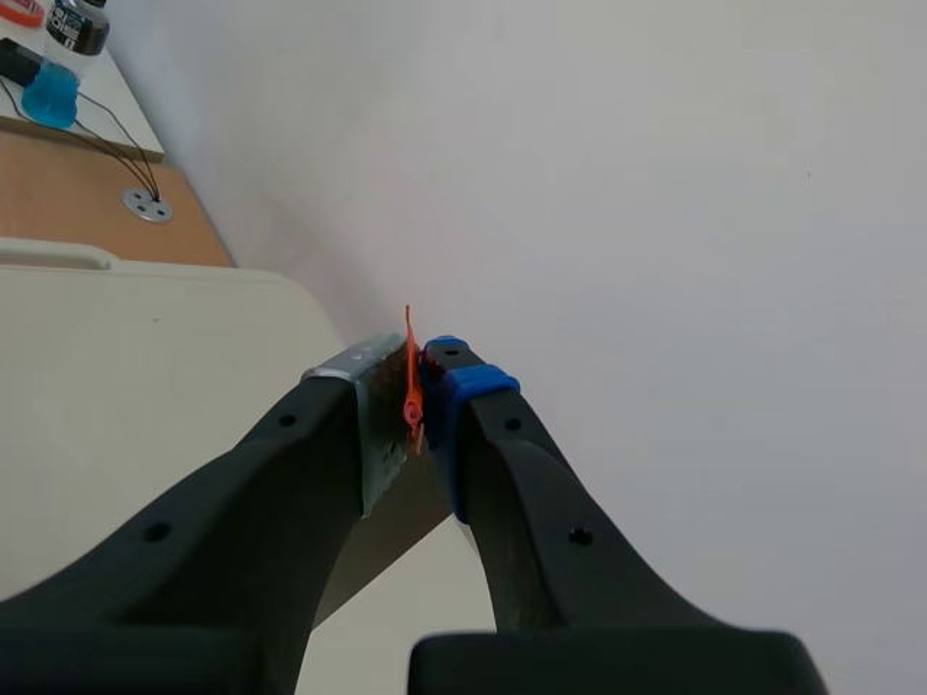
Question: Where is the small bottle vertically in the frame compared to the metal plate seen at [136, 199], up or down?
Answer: Up.

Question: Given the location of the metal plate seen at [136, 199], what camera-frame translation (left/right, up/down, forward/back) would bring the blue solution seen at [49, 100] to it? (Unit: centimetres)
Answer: Right 10.2 cm, then down 13.6 cm, then forward 5.2 cm.

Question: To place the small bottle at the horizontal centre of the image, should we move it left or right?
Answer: Right.

